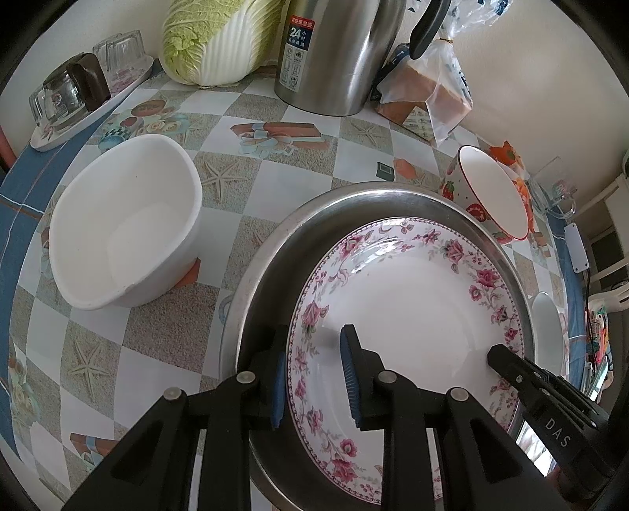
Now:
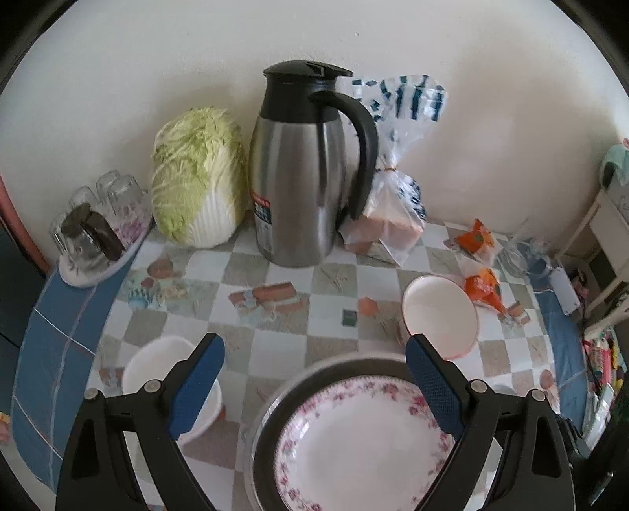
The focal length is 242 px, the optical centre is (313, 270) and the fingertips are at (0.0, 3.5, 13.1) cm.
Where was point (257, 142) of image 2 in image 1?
out of view
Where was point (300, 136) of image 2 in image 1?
out of view
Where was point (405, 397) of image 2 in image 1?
[469, 269]
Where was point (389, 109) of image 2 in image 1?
out of view
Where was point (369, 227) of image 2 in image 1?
[416, 85]
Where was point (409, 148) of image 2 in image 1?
[469, 28]
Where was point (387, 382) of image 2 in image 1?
[452, 239]
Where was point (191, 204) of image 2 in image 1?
[214, 18]
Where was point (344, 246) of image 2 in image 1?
[379, 108]
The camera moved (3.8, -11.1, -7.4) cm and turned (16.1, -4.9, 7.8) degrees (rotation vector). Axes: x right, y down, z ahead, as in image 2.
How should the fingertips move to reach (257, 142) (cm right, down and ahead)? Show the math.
Match in image 1: out of view, so can't triangulate
Estimated depth ≈ 24.1 cm
Right of the camera ≈ -6.3 cm
Down from the camera ≈ -14.4 cm
From the fingertips = (right, down, depth) - fingertips = (-6.3, -14.4, 24.1) - (0.0, 3.5, 13.1) = (-6.3, -17.9, 11.0) cm
Would the fingertips close on that exact spot? no
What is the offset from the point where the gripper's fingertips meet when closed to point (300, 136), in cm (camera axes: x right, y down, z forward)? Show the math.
Match in image 1: out of view, so can't triangulate
Estimated depth ≈ 22.6 cm
Right of the camera ≈ -1.4 cm
Down from the camera ≈ -14.1 cm
From the fingertips = (right, down, depth) - fingertips = (-1.4, -14.1, 22.6) - (0.0, 3.5, 13.1) = (-1.4, -17.6, 9.5) cm
Would the fingertips close on that exact spot? no
